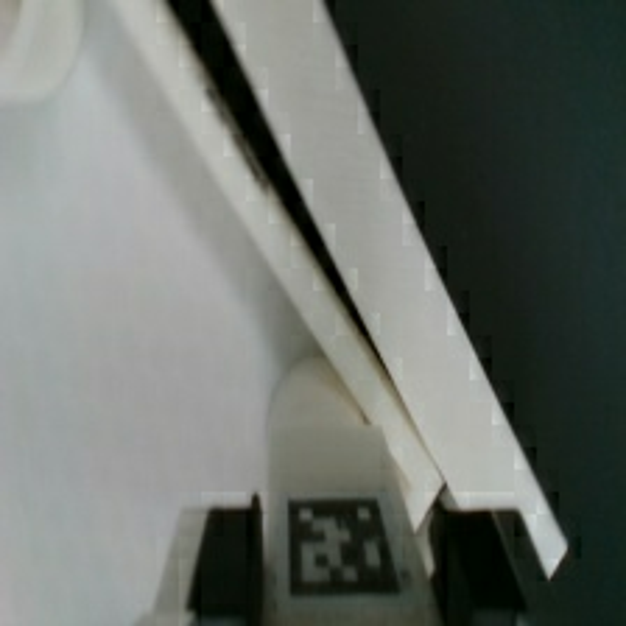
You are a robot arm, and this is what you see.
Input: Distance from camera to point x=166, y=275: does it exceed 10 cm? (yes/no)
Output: yes
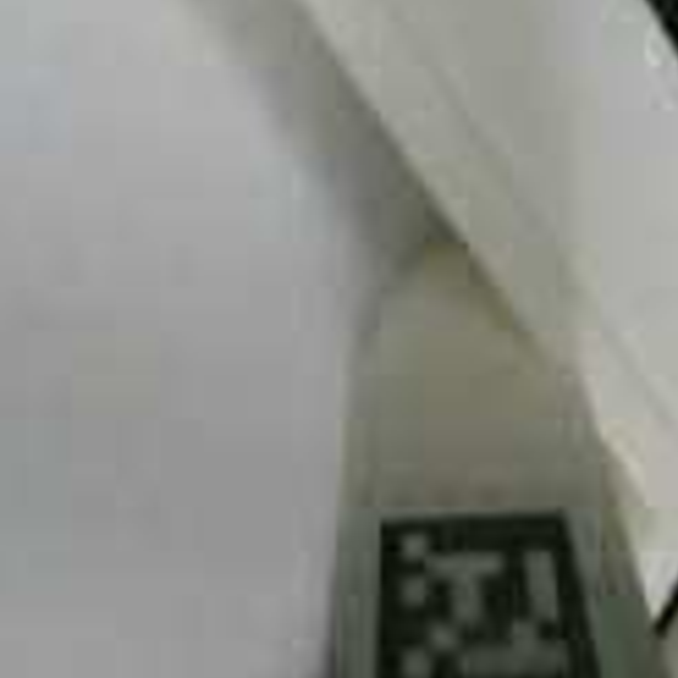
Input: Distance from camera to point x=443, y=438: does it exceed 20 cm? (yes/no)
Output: no
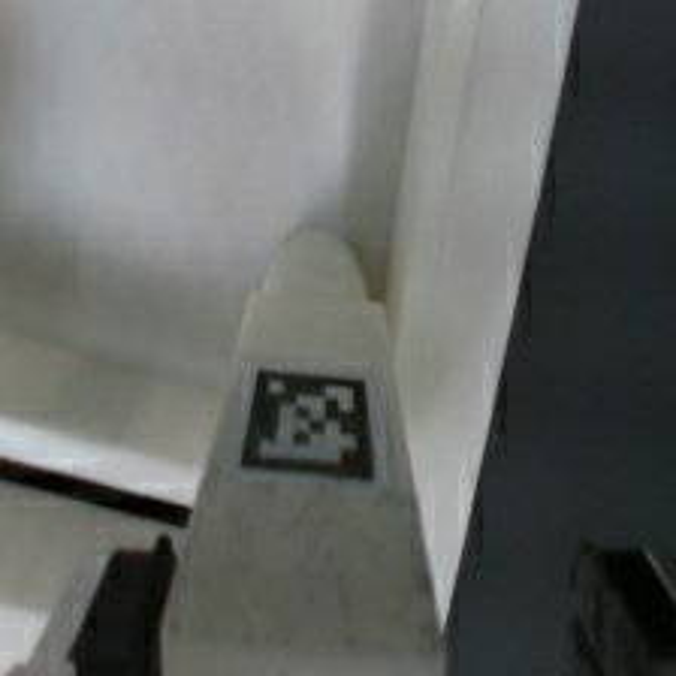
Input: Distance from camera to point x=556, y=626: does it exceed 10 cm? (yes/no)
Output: yes
